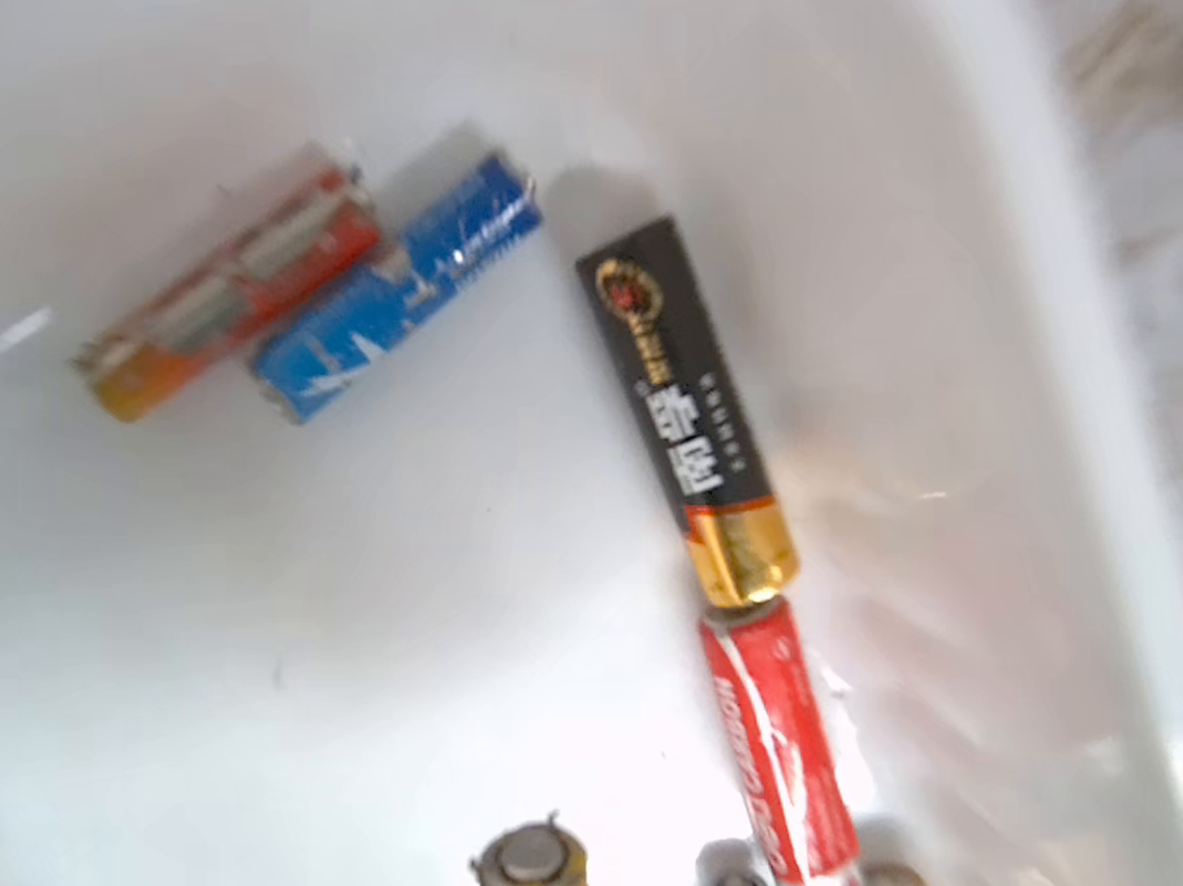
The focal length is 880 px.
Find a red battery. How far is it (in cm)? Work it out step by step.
Pixel: (755, 648)
Endpoints: (740, 776), (830, 750)
Span in the image = √((830 − 740)² + (776 − 750)²) = 94 px
Real span ≈ 1.4 cm
Depth = focal length × real span / span in the image = 880 × 1.4 / 94 = 13.1 cm
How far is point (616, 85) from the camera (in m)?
0.117
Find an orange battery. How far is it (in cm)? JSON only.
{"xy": [529, 871], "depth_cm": 8.5}
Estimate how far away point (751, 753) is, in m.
0.133
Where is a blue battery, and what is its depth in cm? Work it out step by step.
Pixel: (372, 306)
Endpoints: (269, 393), (525, 180)
Span in the image = √((525 − 269)² + (393 − 180)²) = 333 px
Real span ≈ 4.3 cm
Depth = focal length × real span / span in the image = 880 × 4.3 / 333 = 11.4 cm
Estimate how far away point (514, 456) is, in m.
0.128
